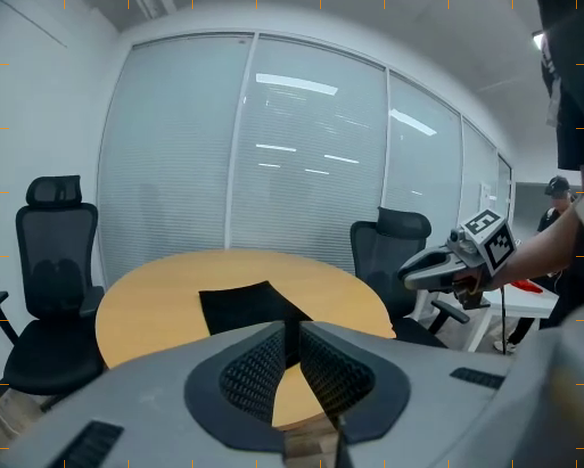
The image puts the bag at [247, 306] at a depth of 45.6 cm.
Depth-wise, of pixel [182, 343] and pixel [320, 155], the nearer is pixel [182, 343].
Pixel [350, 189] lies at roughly 115.4 cm from the camera.
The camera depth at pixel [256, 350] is 7.1 cm.
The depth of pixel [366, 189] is 117.4 cm.
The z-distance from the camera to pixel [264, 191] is 106.6 cm.
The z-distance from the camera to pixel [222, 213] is 104.3 cm.
